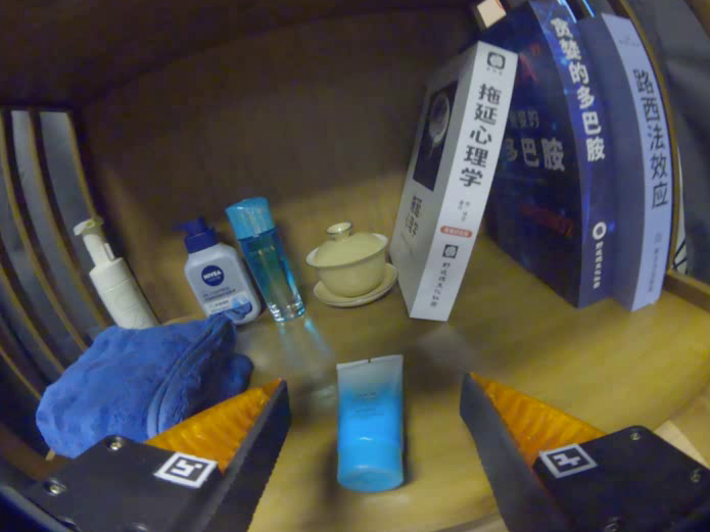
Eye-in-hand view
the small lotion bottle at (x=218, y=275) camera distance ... 12.7 inches
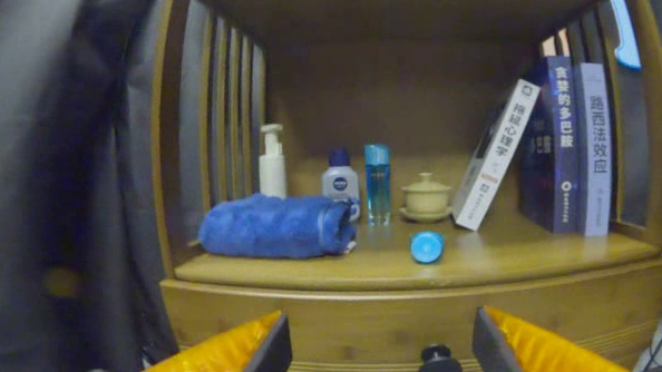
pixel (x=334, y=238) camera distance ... 15.2 inches
